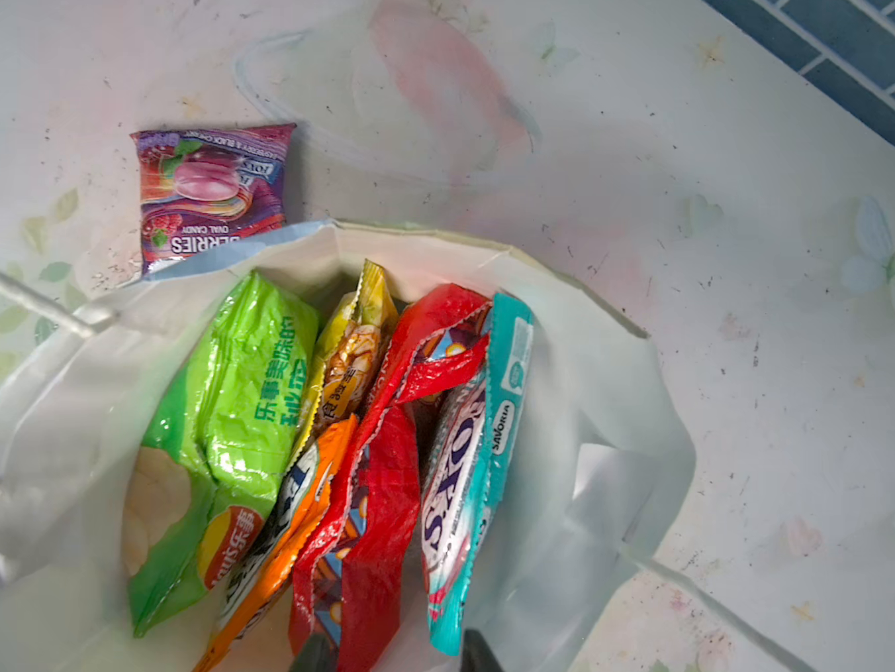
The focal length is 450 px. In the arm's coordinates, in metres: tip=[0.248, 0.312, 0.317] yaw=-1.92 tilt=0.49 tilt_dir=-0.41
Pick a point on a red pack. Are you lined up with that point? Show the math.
Red pack: pixel (381, 508)
Spot straight below the gripper: (374, 524)
Offset right in the picture: about 0.003 m
Offset up in the picture: about 0.006 m
Picture right, in the arm's axes = (cos(yaw), sin(yaw)) = (cos(-1.92), sin(-1.92)) = (-0.342, -0.940)
Picture up, in the arm's axes = (-sin(yaw), cos(yaw)) = (0.940, -0.342)
Move = offset right * picture right + offset up * picture up = 0.003 * (-0.342, -0.940) + 0.006 * (0.940, -0.342) = (0.005, -0.005) m
Goal = tip + move = (0.248, 0.312) + (0.005, -0.005) = (0.253, 0.307) m
Length of the move = sqrt(0.005^2 + (-0.005)^2) = 0.007 m
Lined up (within 0.02 m)? 0.007 < 0.02, so yes
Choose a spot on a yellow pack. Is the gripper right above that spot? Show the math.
Yellow pack: pixel (355, 356)
Spot straight below the gripper: (374, 524)
Offset right in the picture: about -0.010 m
Offset up in the picture: about 0.076 m
Picture right, in the arm's axes = (cos(yaw), sin(yaw)) = (cos(-1.92), sin(-1.92)) = (-0.342, -0.940)
Picture up, in the arm's axes = (-sin(yaw), cos(yaw)) = (0.940, -0.342)
Move = offset right * picture right + offset up * picture up = -0.010 * (-0.342, -0.940) + 0.076 * (0.940, -0.342) = (0.075, -0.017) m
Goal = tip + move = (0.248, 0.312) + (0.075, -0.017) = (0.323, 0.295) m
Length of the move = sqrt(0.075^2 + (-0.017)^2) = 0.077 m
Lined up (within 0.02 m)? 0.077 >= 0.02, so no
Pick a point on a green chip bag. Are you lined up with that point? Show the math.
Green chip bag: pixel (224, 425)
Spot straight below the gripper: (374, 524)
Offset right in the picture: about -0.071 m
Offset up in the picture: about 0.042 m
Picture right, in the arm's axes = (cos(yaw), sin(yaw)) = (cos(-1.92), sin(-1.92)) = (-0.342, -0.940)
Picture up, in the arm's axes = (-sin(yaw), cos(yaw)) = (0.940, -0.342)
Move = offset right * picture right + offset up * picture up = -0.071 * (-0.342, -0.940) + 0.042 * (0.940, -0.342) = (0.064, 0.052) m
Goal = tip + move = (0.248, 0.312) + (0.064, 0.052) = (0.312, 0.364) m
Length of the move = sqrt(0.064^2 + 0.052^2) = 0.082 m
Lined up (within 0.02 m)? 0.082 >= 0.02, so no
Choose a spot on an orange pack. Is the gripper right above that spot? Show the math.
Orange pack: pixel (285, 535)
Spot straight below the gripper: (374, 524)
Offset right in the picture: about -0.042 m
Offset up in the picture: about -0.006 m
Picture right, in the arm's axes = (cos(yaw), sin(yaw)) = (cos(-1.92), sin(-1.92)) = (-0.342, -0.940)
Picture up, in the arm's axes = (-sin(yaw), cos(yaw)) = (0.940, -0.342)
Move = offset right * picture right + offset up * picture up = -0.042 * (-0.342, -0.940) + (-0.006) * (0.940, -0.342) = (0.009, 0.042) m
Goal = tip + move = (0.248, 0.312) + (0.009, 0.042) = (0.257, 0.354) m
Length of the move = sqrt(0.009^2 + 0.042^2) = 0.043 m
Lined up (within 0.02 m)? 0.043 >= 0.02, so no
